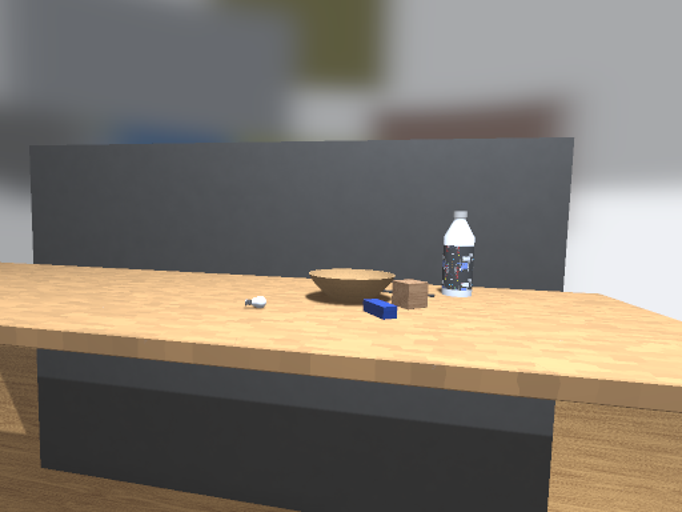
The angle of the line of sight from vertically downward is 86 degrees.
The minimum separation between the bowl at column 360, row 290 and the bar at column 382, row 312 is 34 mm.
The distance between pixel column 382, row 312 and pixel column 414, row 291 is 112 mm.
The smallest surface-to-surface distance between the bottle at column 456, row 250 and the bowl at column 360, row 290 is 137 mm.
